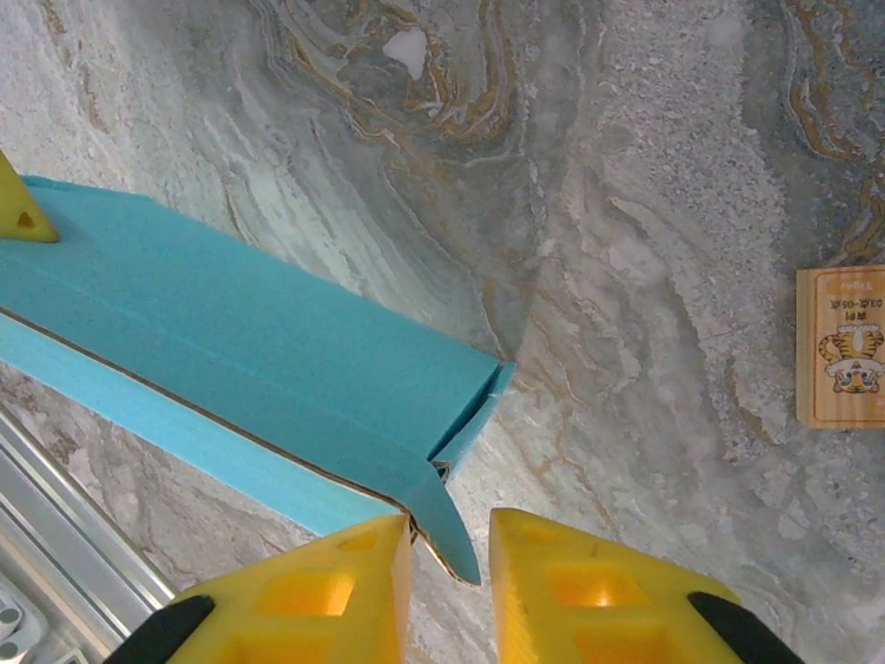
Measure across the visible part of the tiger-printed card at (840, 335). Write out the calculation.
True size ≈ 5.9 cm
Edge pixels: (840, 269), (840, 428)
Size in pixels = 428 − 269 = 159 px
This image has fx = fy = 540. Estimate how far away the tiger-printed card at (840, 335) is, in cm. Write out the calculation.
Depth = focal length × true size ÷ size in pixels = 540 × 5.9 ÷ 159 = 20.0 cm
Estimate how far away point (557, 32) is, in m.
0.22
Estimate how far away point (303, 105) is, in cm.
24.8
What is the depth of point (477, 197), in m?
0.23
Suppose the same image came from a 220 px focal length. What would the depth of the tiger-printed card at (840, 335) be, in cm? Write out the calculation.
Depth = focal length × true size ÷ size in pixels = 220 × 5.9 ÷ 159 = 8.2 cm
